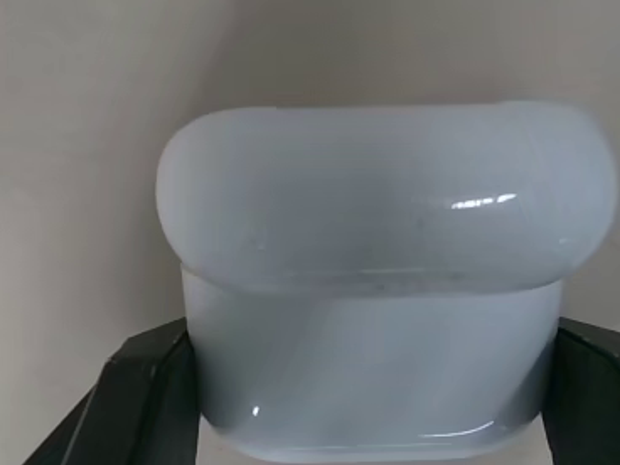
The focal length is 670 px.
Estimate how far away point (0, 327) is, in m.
0.100
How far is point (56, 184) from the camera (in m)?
0.093
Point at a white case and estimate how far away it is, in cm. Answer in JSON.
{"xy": [378, 278], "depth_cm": 7.4}
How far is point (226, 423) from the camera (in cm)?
9.0
